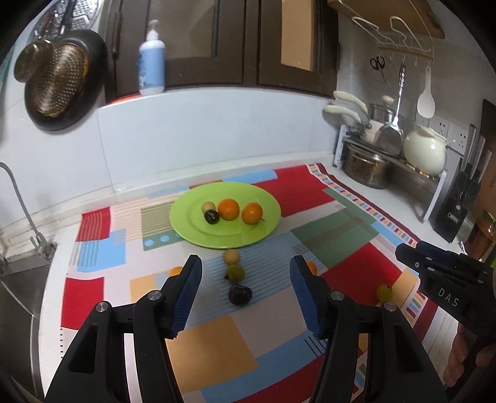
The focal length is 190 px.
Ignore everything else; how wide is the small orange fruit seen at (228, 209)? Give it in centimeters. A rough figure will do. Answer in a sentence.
A gripper closing on the small orange fruit seen at (228, 209) needs an opening of about 4 cm.
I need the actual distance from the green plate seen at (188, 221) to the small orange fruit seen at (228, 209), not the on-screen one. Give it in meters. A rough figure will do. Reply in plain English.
Straight-line distance, the green plate seen at (188, 221) to the small orange fruit seen at (228, 209): 0.08 m.
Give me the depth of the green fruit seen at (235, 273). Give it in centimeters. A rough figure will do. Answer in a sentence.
The z-distance from the camera to the green fruit seen at (235, 273) is 25 cm.
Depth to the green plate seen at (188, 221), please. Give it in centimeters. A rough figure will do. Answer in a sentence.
In camera coordinates, the green plate seen at (188, 221) has a depth of 35 cm.
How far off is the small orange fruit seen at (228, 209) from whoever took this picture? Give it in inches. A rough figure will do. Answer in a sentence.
The z-distance from the camera to the small orange fruit seen at (228, 209) is 14 in.
